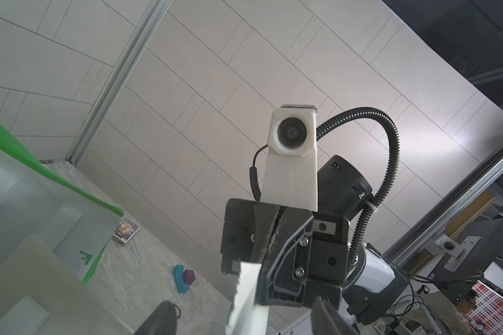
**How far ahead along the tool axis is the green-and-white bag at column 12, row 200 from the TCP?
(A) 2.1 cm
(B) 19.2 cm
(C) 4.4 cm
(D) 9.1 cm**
B

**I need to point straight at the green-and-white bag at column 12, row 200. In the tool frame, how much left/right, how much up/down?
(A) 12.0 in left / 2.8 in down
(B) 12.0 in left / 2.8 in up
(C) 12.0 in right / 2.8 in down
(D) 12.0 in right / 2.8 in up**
A

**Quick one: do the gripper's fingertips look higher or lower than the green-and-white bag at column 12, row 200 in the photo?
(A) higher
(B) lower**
B

